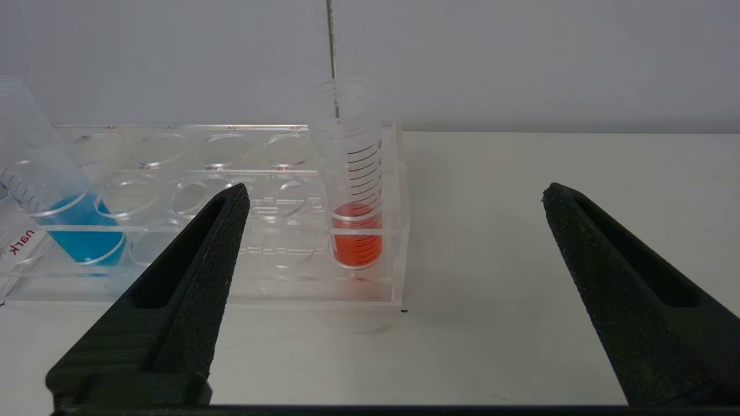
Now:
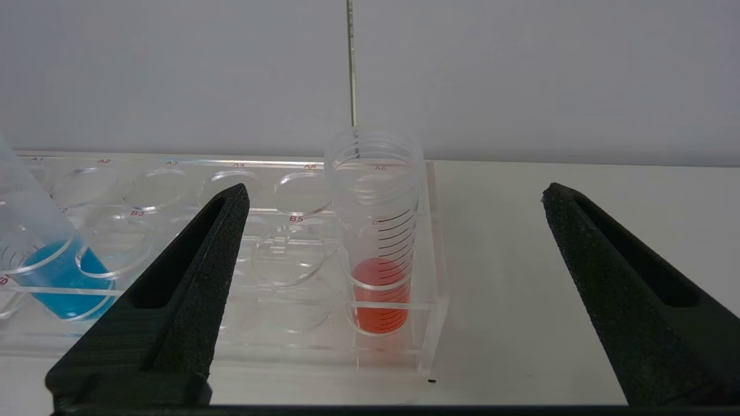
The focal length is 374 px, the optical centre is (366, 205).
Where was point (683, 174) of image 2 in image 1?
[634, 140]
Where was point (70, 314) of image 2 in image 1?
[86, 259]
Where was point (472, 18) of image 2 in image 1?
out of view
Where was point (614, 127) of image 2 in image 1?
[572, 98]
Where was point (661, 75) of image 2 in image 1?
[610, 49]
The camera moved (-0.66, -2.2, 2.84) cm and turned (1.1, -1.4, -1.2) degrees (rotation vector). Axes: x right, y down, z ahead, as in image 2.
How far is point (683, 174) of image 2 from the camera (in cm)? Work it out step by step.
In image 1: (634, 140)
Lens distortion: small
Without the rotation = (634, 140) rotated by (-1.1, 1.4, 1.2) degrees = (648, 152)
Shift in x = 648 - 683 = -35 px
Pixels from centre = 648 - 366 = 282 px
Depth = (focal length * move right - pixels from centre * move ahead) / shift = (374 * (-0.66) - 282 * 2.84) / (-35) = (-246.84 - 800.88) / (-35) = -1047.72 / (-35) = 29.9 cm
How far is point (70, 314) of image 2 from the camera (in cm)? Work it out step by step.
In image 1: (86, 259)
Lens distortion: small
Without the rotation = (86, 259) rotated by (-1.1, 1.4, 1.2) degrees = (98, 260)
Shift in y = 260 - 314 = -54 px
Pixels from centre = 260 - 205 = 55 px
Depth = (focal length * move down - pixels from centre * move ahead) / shift = (374 * (-2.2) - 55 * 2.84) / (-54) = (-822.8 - 156.2) / (-54) = -979 / (-54) = 18.1 cm
